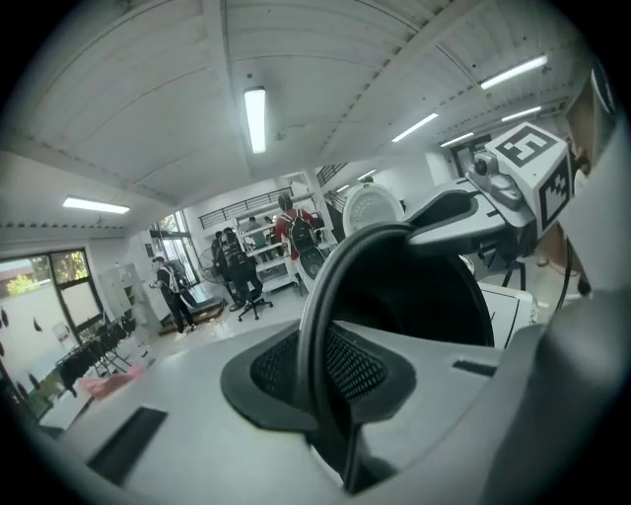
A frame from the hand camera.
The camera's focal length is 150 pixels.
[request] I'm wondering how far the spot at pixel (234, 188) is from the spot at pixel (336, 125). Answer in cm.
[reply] Roughly 272.0 cm.
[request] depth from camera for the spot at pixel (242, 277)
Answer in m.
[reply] I'd say 2.219 m.
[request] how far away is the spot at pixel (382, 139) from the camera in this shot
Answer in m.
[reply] I'd estimate 3.372 m.
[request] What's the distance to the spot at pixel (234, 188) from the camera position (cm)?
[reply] 323.8 cm or so.
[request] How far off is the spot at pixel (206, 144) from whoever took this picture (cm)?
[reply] The depth is 165.7 cm.
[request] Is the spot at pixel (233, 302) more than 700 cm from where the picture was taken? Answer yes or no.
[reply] no
